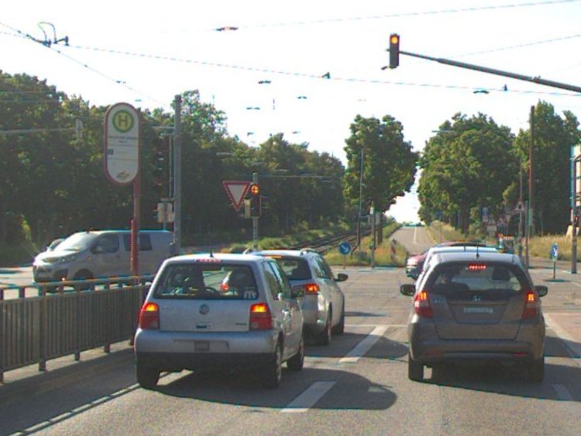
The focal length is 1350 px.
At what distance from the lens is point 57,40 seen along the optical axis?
26.9 metres

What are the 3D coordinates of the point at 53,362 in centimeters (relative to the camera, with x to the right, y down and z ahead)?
(-286, 169, 1713)

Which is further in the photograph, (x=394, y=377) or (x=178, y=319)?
(x=394, y=377)

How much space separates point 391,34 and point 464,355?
867 inches

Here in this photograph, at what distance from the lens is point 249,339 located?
49.5ft

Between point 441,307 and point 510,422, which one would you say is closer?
point 510,422

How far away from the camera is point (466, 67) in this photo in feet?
125

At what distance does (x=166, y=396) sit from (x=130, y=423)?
2260 millimetres

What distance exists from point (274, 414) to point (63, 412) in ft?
6.75

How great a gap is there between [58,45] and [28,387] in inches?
526

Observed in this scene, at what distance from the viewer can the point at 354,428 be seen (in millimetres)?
11847

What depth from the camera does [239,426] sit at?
1208 cm

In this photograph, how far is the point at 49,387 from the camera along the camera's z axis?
15.2m

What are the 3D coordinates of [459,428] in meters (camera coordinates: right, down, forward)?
(1.47, 1.76, 11.78)

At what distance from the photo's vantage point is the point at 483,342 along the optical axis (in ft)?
51.9

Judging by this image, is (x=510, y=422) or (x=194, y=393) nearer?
(x=510, y=422)

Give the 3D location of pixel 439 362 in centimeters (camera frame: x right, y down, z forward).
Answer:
(182, 169, 1652)

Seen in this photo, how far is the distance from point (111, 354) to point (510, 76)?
2226cm

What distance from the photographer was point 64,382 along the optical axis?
15612mm

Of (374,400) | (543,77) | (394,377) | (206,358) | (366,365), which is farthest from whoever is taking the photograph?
(543,77)

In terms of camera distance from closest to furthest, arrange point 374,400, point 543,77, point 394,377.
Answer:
point 374,400 < point 394,377 < point 543,77

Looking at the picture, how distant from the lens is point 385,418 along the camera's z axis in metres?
12.5

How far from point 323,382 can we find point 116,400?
268cm
